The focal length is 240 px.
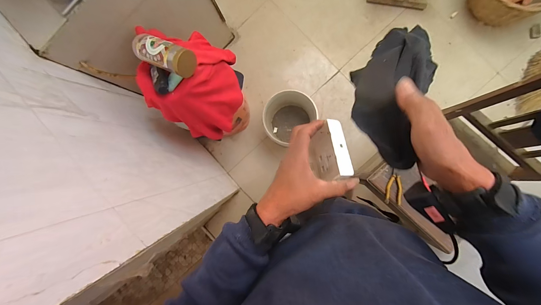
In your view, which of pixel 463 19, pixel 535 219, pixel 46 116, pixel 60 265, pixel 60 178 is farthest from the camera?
pixel 463 19

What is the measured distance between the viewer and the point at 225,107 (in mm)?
933

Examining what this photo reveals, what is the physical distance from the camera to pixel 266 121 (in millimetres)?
1225

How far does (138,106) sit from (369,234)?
1.165 meters

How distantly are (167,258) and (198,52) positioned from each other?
1.317 metres

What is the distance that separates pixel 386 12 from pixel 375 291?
157.9cm

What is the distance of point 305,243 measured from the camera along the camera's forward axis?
325mm

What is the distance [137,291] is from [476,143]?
2072 mm

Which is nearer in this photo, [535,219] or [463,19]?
[535,219]

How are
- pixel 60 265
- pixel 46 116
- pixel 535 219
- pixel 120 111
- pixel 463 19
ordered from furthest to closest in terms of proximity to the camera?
pixel 463 19 → pixel 120 111 → pixel 46 116 → pixel 60 265 → pixel 535 219

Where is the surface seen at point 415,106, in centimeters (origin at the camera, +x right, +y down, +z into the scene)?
(15.9, -5.1, 25.8)

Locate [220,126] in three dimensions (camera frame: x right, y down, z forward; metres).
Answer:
(-0.215, -0.111, 1.011)

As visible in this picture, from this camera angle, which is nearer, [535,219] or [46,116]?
[535,219]

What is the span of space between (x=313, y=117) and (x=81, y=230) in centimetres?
97.8

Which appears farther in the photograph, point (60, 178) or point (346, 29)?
point (346, 29)

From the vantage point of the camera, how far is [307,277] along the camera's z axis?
0.878 ft

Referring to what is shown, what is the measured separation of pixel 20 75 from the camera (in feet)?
2.059

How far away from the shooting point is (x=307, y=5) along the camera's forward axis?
1.490m

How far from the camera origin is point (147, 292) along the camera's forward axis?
1.624m

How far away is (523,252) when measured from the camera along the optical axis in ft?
0.799

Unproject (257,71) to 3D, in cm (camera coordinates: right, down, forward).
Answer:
(-7.9, -50.4, 147.4)

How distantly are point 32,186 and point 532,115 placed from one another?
1161 millimetres

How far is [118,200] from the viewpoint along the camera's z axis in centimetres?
58.2
